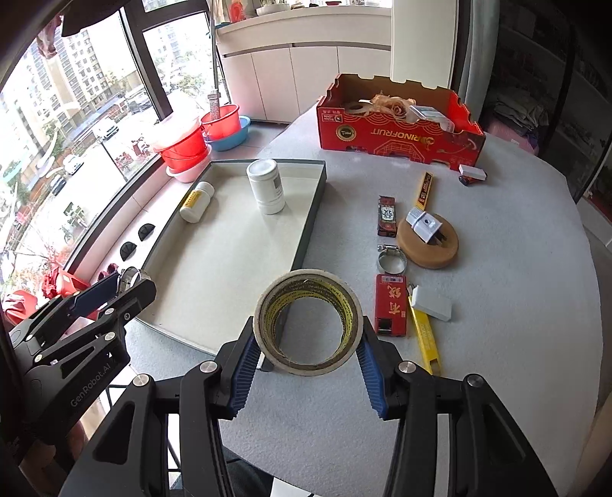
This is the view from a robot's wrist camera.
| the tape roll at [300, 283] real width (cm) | 5 |
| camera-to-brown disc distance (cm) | 25 |
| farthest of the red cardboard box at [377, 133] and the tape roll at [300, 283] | red cardboard box |
